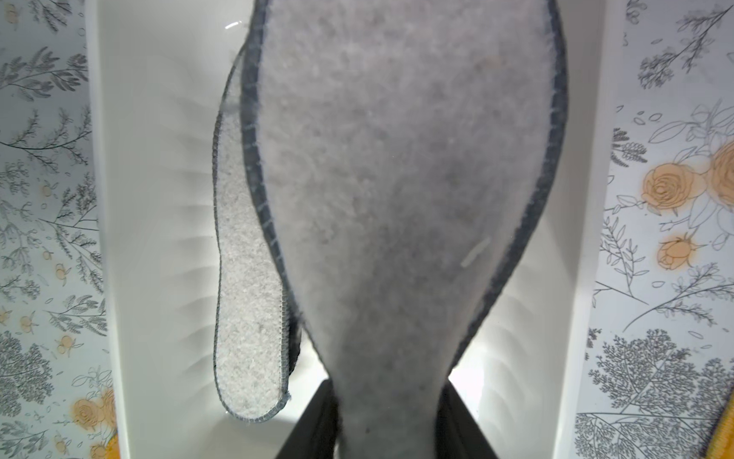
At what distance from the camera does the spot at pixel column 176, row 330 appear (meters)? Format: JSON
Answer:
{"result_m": 0.205}
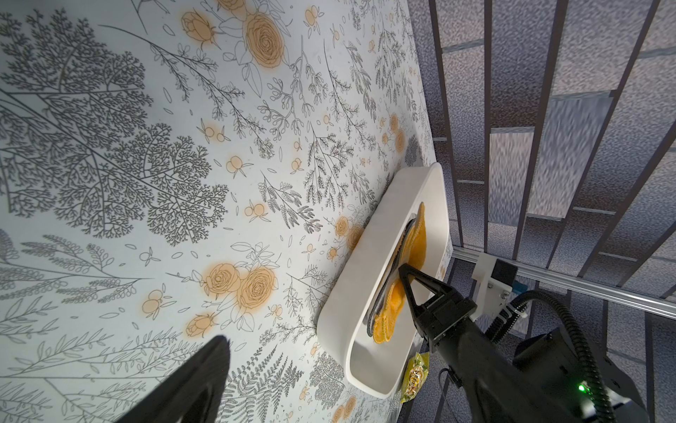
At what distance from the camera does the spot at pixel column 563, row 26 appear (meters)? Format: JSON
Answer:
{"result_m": 0.354}
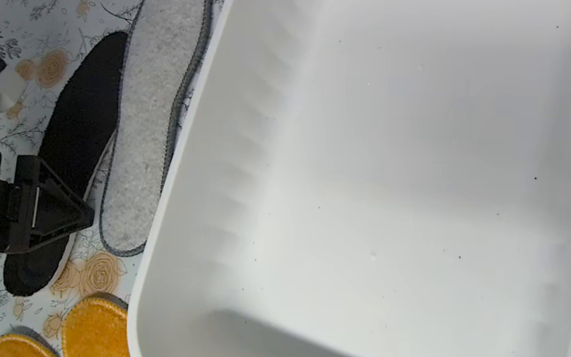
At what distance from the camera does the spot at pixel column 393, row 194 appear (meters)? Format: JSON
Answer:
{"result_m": 0.300}
